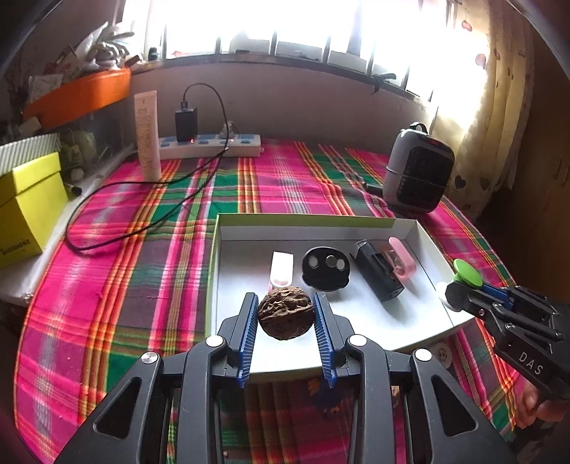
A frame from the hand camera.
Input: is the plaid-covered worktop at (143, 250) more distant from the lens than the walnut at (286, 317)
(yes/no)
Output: Yes
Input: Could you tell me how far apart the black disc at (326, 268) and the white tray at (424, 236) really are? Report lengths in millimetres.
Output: ~144mm
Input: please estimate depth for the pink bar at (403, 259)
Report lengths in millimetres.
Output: ~208mm
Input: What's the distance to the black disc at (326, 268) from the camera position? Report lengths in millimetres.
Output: ~194mm
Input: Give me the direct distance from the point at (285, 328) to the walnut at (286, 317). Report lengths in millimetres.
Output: ~7mm
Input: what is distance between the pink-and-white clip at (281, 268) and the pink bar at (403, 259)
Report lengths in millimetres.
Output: ~130mm
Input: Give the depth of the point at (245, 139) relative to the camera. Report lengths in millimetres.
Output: ~402mm
